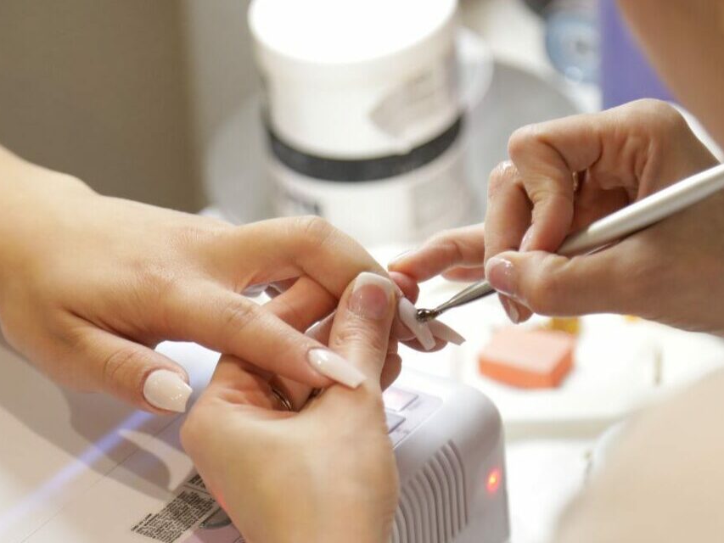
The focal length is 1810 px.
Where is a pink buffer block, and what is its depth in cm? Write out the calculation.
Position in the image: (528, 357)
Endpoints: (479, 359), (572, 356)
Apparent size = sqrt((572 - 479)^2 + (359 - 356)^2) = 93 px
True size: about 3.9 cm
Distance = focal length * true size / apparent size = 1810 * 3.9 / 93 = 75.9 cm
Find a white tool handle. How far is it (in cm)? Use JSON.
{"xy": [652, 208], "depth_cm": 58.4}
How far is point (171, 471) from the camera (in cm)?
59.9
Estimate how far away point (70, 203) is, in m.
0.647
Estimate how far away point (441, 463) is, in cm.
59.8
